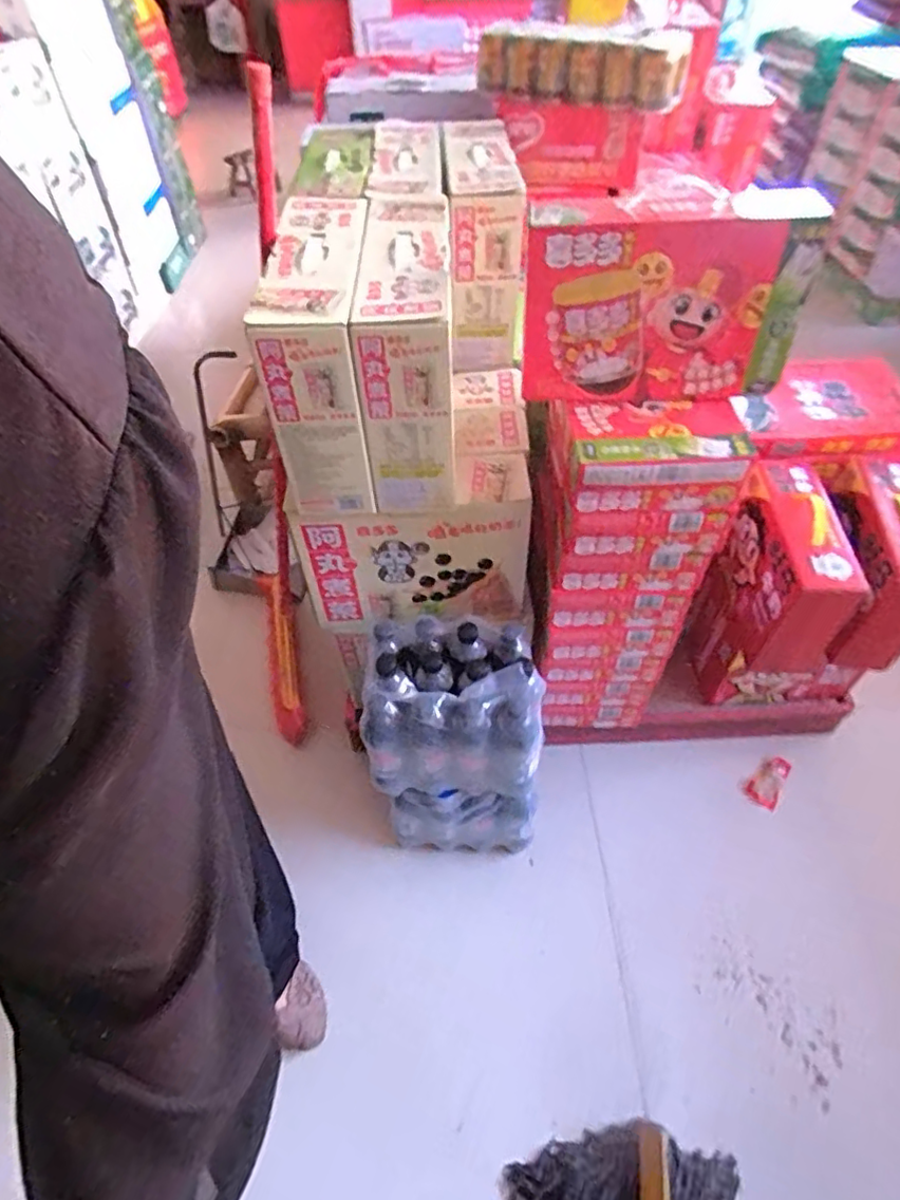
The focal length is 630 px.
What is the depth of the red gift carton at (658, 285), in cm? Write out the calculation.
Edges: (527, 257), (823, 257)
Real size ≈ 35.7 cm
Size in the image = 823 - 527 = 296 px
Distance from the camera = focal length · real size / size in the image = 630 · 35.7 / 296 = 76.0 cm
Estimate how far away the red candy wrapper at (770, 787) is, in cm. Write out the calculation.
Edges: (778, 756), (758, 807)
Real size ≈ 11.0 cm
Size in the image = √((778 - 758)² + (807 - 756)²) = 55 px
Distance from the camera = focal length · real size / size in the image = 630 · 11.0 / 55 = 126.0 cm
